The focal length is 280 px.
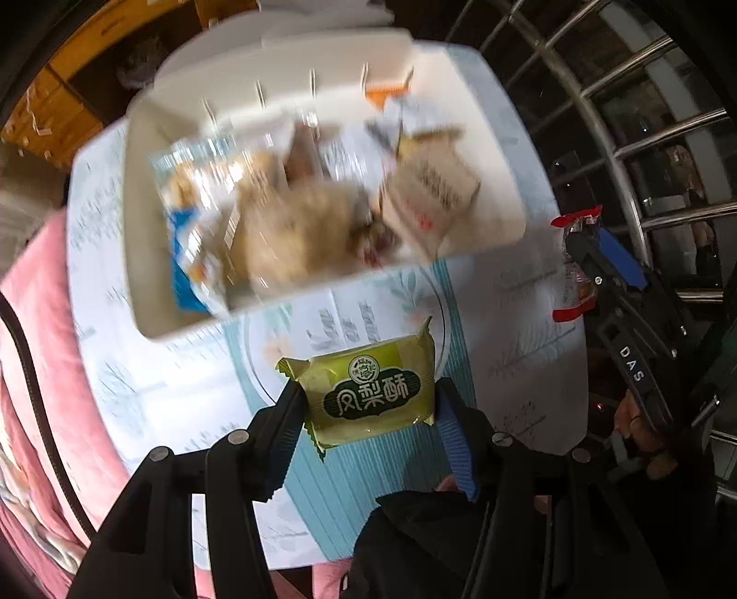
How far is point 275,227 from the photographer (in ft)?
0.589

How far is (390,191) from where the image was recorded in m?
0.163

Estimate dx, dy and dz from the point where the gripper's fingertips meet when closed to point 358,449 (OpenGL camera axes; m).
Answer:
(-0.008, -0.102, -0.129)

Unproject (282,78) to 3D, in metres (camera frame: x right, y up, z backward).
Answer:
(-0.089, 0.245, -0.213)

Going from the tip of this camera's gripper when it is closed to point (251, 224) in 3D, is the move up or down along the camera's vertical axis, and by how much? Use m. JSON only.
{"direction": "up", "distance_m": 0.095}

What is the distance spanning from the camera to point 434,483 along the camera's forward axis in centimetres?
27.2

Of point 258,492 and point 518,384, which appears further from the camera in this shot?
point 518,384

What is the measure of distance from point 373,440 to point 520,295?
223 mm

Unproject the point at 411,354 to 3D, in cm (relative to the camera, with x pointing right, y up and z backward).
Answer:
(1.7, -1.6, -10.8)

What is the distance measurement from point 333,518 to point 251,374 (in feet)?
0.612

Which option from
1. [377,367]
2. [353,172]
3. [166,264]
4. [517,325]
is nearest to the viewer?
[377,367]

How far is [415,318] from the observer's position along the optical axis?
0.875 feet

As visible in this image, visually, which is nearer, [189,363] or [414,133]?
[414,133]

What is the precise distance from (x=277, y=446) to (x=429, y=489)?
26.9 cm

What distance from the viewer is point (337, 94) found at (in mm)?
251

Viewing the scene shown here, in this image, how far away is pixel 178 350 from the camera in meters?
0.232

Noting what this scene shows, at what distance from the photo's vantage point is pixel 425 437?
10.62 inches

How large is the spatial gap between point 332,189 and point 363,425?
156 mm

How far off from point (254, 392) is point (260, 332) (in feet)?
0.190

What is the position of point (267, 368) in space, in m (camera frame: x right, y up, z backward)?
(-0.091, -0.052, -0.246)

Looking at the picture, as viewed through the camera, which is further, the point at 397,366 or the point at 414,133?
the point at 414,133

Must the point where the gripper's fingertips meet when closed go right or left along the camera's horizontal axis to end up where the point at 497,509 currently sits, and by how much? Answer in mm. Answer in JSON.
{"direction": "right", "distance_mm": 30}

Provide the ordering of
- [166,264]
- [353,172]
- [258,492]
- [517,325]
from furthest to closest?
1. [517,325]
2. [166,264]
3. [353,172]
4. [258,492]

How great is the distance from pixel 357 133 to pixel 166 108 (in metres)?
0.214

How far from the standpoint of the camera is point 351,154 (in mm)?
186

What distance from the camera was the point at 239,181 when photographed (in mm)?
171

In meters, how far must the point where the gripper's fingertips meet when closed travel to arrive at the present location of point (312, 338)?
0.131
